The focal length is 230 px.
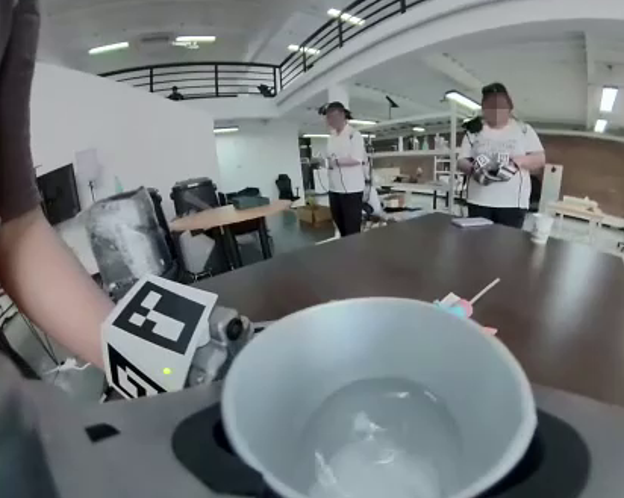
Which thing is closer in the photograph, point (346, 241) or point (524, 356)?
point (524, 356)

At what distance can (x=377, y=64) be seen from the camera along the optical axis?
8.112 ft

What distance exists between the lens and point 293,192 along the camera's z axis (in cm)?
669.7

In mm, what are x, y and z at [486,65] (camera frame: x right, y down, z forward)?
(2314, -2776, 2164)

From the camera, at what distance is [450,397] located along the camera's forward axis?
0.256ft

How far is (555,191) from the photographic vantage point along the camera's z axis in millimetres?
3214

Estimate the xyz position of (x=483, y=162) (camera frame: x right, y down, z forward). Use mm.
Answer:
(788, -433, 847)

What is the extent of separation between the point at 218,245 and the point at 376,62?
293.1 centimetres

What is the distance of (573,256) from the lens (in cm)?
38.3

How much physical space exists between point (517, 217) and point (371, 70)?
9.957 feet

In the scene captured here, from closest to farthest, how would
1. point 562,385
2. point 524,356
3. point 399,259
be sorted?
1. point 562,385
2. point 524,356
3. point 399,259

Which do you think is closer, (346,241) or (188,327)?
(188,327)

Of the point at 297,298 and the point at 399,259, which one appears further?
the point at 399,259

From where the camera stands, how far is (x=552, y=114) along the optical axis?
9.082 feet

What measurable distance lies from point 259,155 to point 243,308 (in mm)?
6406

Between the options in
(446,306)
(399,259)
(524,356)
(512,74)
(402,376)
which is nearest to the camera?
(402,376)

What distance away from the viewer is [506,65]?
1962 millimetres

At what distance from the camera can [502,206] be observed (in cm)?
85.6

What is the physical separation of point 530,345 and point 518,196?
0.984 meters

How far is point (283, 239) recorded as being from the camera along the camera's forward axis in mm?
3583

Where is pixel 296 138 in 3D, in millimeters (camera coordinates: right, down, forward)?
(-548, -3151, 6361)

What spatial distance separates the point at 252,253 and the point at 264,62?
4.459 m

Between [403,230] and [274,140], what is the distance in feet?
20.706
